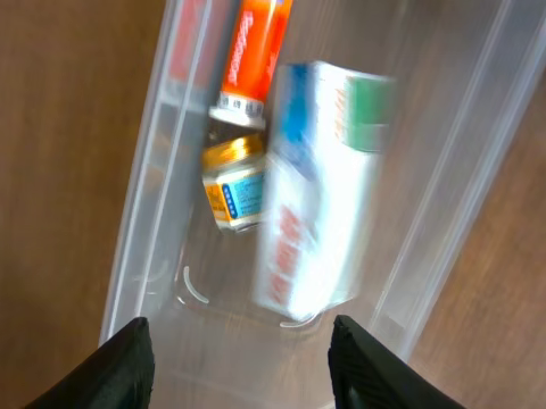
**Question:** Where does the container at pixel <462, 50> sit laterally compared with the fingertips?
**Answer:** Right by 0.130 meters

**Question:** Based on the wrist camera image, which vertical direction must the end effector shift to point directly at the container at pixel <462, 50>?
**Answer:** Up

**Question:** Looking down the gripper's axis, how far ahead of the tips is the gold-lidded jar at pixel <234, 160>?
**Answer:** Approx. 0.123 meters

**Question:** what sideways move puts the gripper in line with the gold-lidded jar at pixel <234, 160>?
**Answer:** Left by 0.005 meters

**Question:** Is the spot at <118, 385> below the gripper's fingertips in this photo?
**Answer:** Yes

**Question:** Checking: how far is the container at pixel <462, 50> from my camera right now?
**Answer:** Approx. 0.219 meters

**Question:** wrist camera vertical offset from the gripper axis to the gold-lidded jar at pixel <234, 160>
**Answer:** Up by 0.004 meters

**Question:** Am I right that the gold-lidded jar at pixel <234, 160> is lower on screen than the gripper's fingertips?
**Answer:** No

